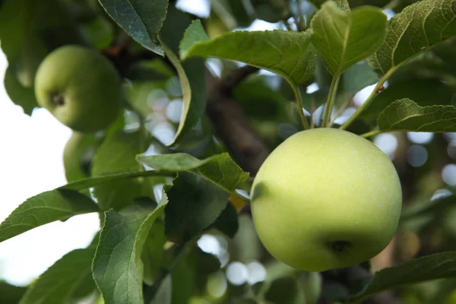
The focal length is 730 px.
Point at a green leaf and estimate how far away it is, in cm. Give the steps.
Pixel: (184, 73)
Endpoints: (172, 6), (193, 126)
Span in the image = √((193 − 172)² + (126 − 6)²) = 122 px
True span ≈ 7.1 cm
Distance from the camera = focal length × true span / span in the image = 730 × 7.1 / 122 = 42.5 cm
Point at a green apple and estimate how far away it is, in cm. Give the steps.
Pixel: (326, 200)
Endpoints: (253, 216), (399, 183)
Span in the image = √((399 − 253)² + (216 − 183)²) = 150 px
True span ≈ 7.0 cm
Distance from the camera = focal length × true span / span in the image = 730 × 7.0 / 150 = 34.1 cm
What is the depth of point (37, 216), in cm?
38.2
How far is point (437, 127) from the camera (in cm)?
36.3
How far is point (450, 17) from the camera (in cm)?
34.8
